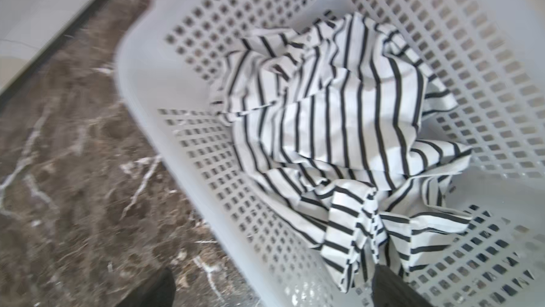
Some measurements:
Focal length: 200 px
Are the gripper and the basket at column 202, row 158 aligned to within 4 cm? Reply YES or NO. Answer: NO
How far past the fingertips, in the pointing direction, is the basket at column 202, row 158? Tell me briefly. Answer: Close to 9.9 cm.
